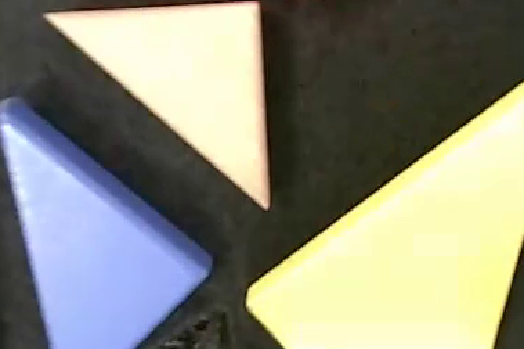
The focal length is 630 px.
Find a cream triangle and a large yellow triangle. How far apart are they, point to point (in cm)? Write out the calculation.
Cream triangle: at (191, 78), depth ≈ 10.7 cm
Large yellow triangle: at (419, 299), depth ≈ 12.5 cm
Offset in the image plane ≈ 5.8 cm
Depth offset = 12.5 − 10.7 = 1.8 cm
Straight-line distance = √(offset in the image plane² + depth offset²) = √(5.8² + 1.8²) = 6.1 cm
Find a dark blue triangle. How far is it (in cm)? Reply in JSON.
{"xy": [94, 258], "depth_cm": 12.2}
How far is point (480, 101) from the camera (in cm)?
11.1
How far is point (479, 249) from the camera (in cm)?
12.0
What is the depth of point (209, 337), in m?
0.12
